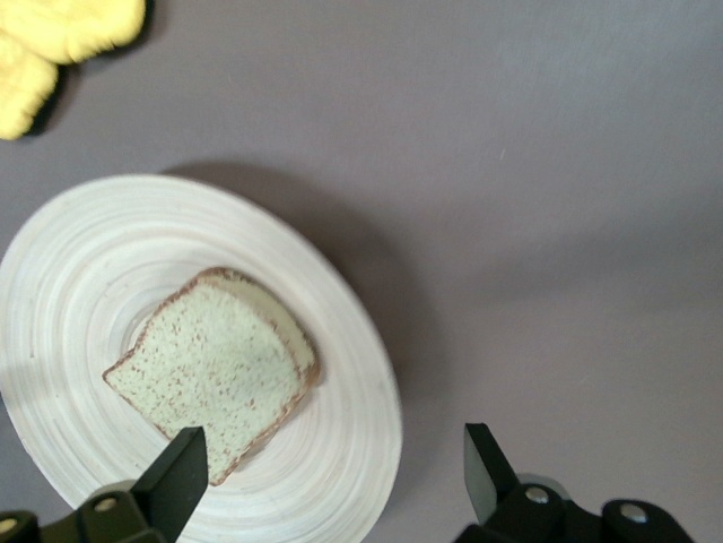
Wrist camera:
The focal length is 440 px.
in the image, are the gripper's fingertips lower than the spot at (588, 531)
no

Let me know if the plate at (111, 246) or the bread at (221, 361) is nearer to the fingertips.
bread

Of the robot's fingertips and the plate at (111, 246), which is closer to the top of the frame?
the plate at (111, 246)

